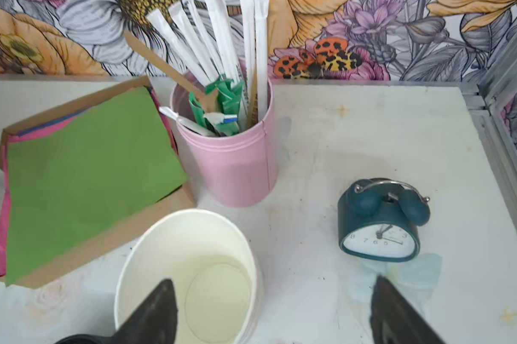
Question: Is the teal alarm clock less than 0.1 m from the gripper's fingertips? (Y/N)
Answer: N

